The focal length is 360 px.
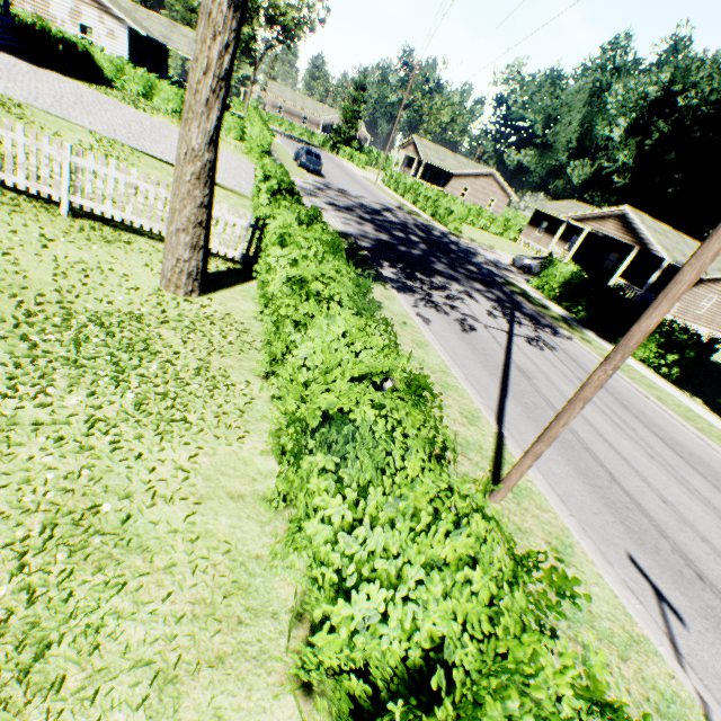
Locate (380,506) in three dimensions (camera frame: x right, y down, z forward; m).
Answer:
(0.13, 0.93, 2.30)

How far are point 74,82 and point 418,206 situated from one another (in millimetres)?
27985

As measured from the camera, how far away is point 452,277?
1728cm

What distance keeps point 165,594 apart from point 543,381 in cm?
1029

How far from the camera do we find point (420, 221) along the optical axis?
98.7 feet

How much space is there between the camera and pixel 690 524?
707 centimetres

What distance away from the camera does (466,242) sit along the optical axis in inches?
1164

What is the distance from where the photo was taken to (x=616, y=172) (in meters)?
46.5

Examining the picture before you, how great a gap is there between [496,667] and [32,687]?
10.2 feet

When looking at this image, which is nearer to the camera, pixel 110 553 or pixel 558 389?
pixel 110 553

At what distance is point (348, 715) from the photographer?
2342 millimetres

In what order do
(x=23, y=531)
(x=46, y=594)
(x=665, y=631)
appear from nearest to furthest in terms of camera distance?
(x=46, y=594) → (x=23, y=531) → (x=665, y=631)

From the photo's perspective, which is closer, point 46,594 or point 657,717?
point 46,594

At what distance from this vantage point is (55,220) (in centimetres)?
754

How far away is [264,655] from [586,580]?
14.1ft

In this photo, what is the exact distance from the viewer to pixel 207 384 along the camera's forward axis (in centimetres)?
551

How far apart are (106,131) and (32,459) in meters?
15.9

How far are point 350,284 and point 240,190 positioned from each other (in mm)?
13132

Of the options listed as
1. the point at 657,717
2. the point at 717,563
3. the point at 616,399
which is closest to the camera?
the point at 657,717

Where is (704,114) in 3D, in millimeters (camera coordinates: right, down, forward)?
(36248, -25926, 37969)

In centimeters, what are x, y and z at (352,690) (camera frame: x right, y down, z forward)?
(-5, 214, 234)

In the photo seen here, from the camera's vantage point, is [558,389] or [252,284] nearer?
[252,284]

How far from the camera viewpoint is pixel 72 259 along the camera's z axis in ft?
22.3
